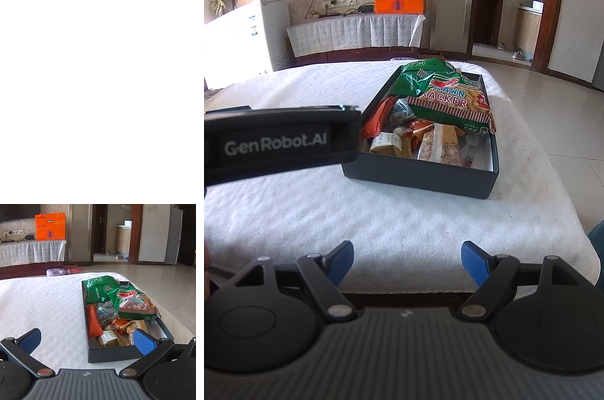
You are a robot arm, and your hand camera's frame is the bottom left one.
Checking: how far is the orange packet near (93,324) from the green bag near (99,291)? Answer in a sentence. Measured in 3D, the distance from the orange packet near (93,324) to the green bag near (99,291) is 137 millimetres.
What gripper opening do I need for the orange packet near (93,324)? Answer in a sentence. The real-world width of the orange packet near (93,324) is close to 29 millimetres.
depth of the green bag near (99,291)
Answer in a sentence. From the viewpoint of this photo, the green bag near (99,291) is 409 millimetres away.
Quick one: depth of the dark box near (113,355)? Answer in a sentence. The z-distance from the camera to the dark box near (113,355) is 236 millimetres.
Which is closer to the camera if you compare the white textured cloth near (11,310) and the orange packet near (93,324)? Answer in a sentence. Of the orange packet near (93,324) and the white textured cloth near (11,310), the one nearer the lens is the orange packet.
